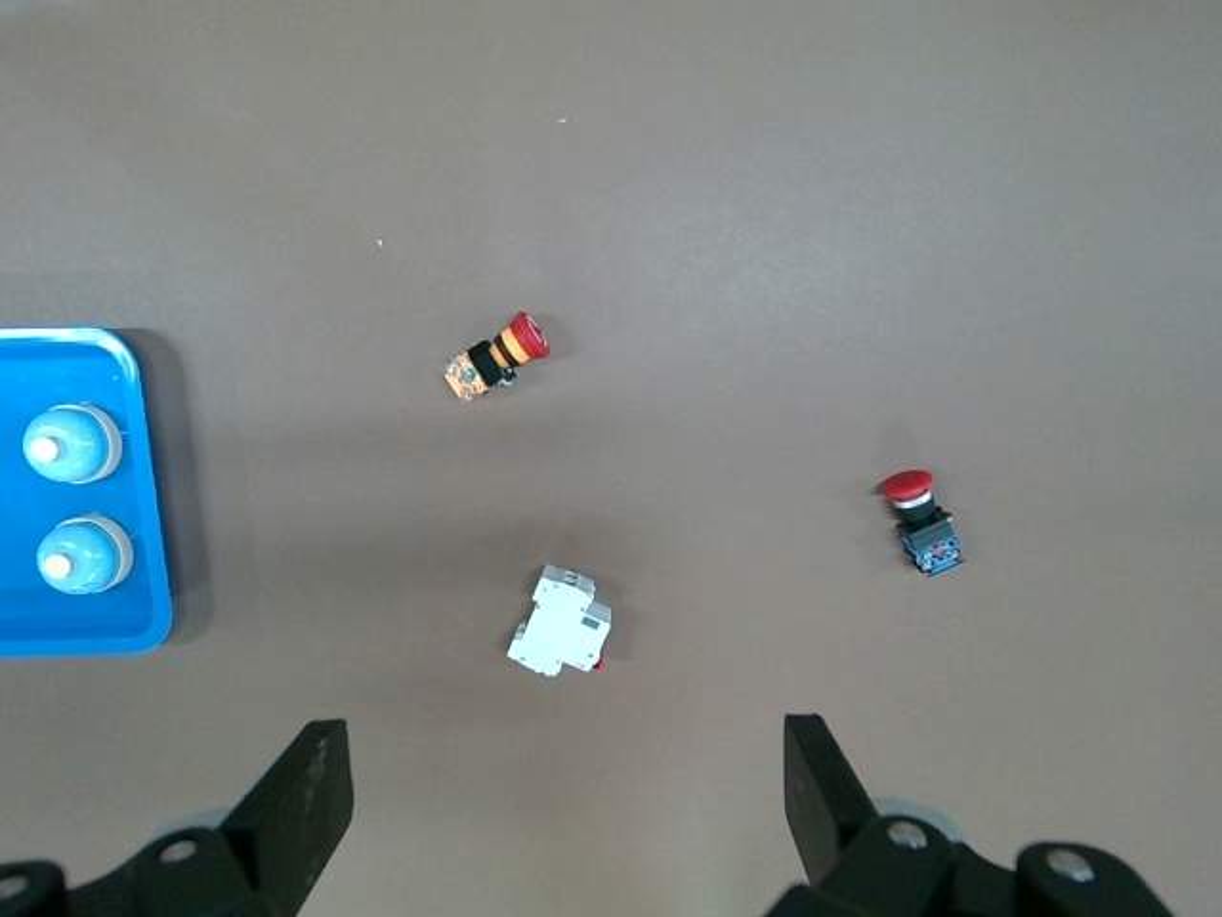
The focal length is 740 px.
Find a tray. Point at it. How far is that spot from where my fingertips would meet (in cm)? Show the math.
Where the fingertips would meet: pixel (566, 730), depth ≈ 16.4 cm
Tray: pixel (52, 367), depth ≈ 58.5 cm
Ahead = object depth − fingertip depth = 58.5 − 16.4 = 42.1 cm
Right of the fingertips ≈ -43.9 cm
Down from the fingertips ≈ -13.5 cm
Straight-line distance = √(ahead² + right² + down²) = √(42.1² + (-43.9)² + (-13.5)²) = 62.3 cm
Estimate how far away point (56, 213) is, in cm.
56.7
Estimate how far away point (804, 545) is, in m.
0.602
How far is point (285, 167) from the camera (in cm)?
55.8
